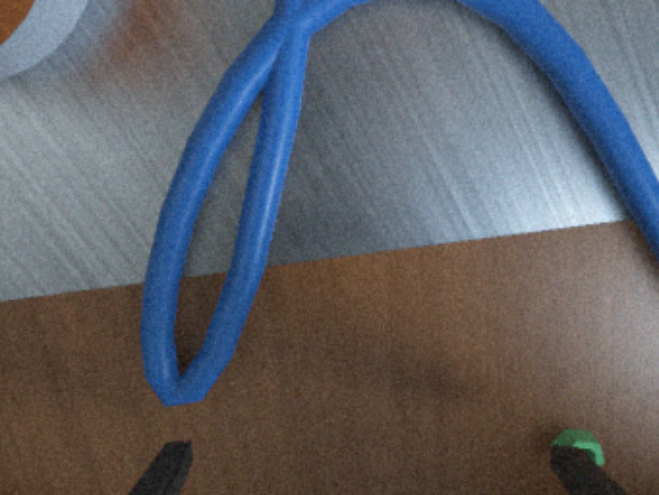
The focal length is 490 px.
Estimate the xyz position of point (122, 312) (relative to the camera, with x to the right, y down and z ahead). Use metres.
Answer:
(-0.044, 0.014, 0.104)

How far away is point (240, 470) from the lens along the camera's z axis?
0.383 feet

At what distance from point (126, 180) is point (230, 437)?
63 mm

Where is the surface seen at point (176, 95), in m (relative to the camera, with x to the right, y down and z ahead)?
(-0.029, -0.028, 0.092)

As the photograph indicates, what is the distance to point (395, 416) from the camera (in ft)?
0.374

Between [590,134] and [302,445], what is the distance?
3.60 inches

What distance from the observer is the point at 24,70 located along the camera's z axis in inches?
3.52

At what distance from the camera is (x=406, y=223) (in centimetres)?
10.1

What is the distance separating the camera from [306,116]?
0.094 metres

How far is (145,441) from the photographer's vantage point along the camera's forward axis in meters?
0.113

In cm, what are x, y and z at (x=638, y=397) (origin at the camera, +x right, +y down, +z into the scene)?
(7.3, 3.6, 11.5)

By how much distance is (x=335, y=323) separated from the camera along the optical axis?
106mm

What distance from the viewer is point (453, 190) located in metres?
0.099

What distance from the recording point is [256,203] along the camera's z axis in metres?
0.091
